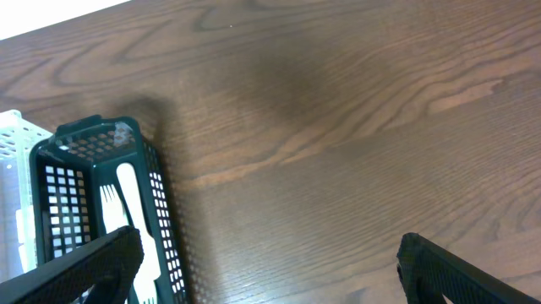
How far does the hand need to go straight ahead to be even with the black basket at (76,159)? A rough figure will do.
0.24 m.
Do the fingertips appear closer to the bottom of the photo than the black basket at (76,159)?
Yes.
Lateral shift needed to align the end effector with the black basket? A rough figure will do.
Left by 0.25 m.
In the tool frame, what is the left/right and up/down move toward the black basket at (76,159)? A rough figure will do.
Left by 0.25 m, down by 0.09 m.
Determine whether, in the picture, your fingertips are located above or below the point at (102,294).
Above.
